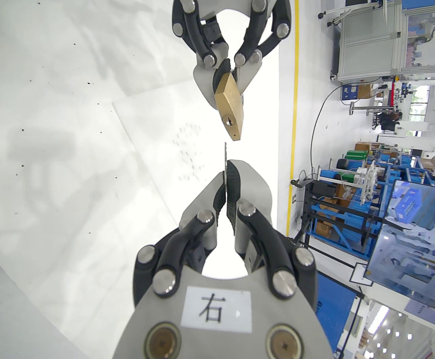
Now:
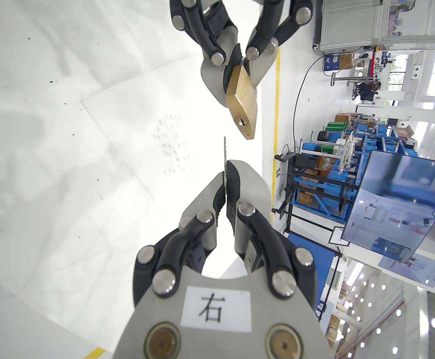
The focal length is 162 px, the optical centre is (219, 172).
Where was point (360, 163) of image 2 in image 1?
[384, 194]
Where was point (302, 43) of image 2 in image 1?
[319, 74]
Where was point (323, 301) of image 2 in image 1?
[340, 349]
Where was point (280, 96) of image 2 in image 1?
[298, 123]
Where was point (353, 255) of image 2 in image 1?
[377, 297]
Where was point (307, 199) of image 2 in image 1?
[326, 230]
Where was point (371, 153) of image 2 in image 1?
[395, 183]
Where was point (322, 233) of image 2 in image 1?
[342, 269]
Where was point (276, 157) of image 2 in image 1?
[292, 182]
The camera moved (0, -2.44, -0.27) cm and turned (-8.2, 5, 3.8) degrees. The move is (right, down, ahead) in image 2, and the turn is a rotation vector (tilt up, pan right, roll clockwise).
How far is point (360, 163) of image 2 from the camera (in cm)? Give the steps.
Same point in image 1: (384, 194)
Lens distortion: too large to triangulate
Estimated depth ≈ 348.4 cm
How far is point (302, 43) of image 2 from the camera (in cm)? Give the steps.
Same point in image 1: (319, 74)
Lens distortion: too large to triangulate
Estimated depth ≈ 209.4 cm
